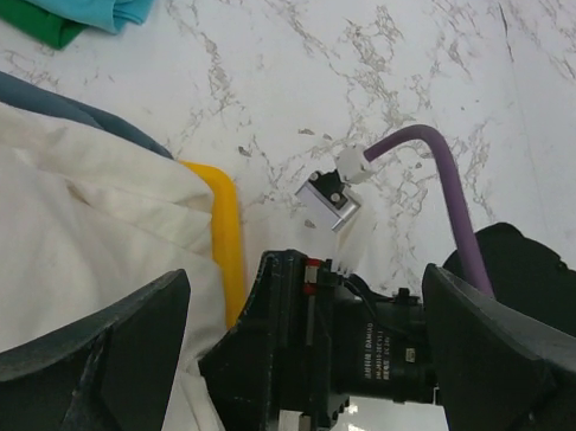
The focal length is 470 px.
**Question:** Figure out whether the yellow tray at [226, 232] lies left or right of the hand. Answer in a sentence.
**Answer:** The side of the gripper that the yellow tray is on is the left.

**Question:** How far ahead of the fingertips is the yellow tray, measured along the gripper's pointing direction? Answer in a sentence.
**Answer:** Depth-wise, along the approach, the yellow tray lies in front of the fingers by 14.5 centimetres.

